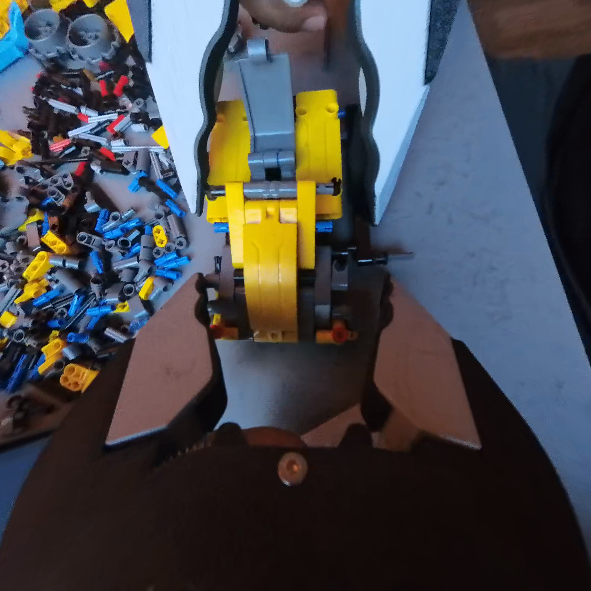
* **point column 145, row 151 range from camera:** 7in
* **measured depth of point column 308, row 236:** 4in
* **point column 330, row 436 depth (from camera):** 5in
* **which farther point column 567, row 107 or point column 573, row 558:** point column 567, row 107
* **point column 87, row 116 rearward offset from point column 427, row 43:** 4in
